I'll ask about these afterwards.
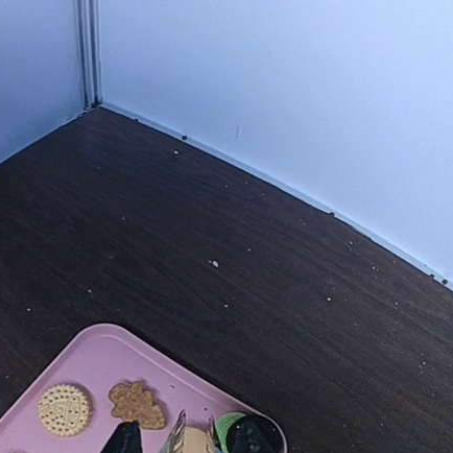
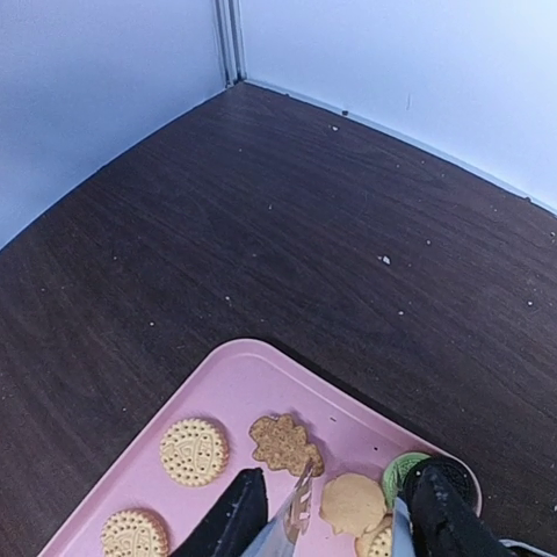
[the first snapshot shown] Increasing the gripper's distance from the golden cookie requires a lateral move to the right.
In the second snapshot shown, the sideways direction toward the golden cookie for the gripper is left.
